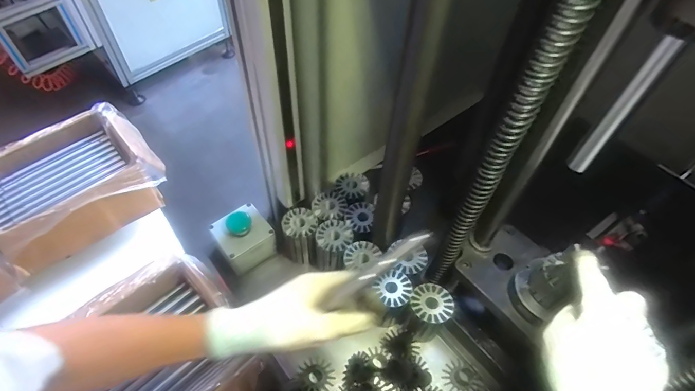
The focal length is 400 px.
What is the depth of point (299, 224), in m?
0.598
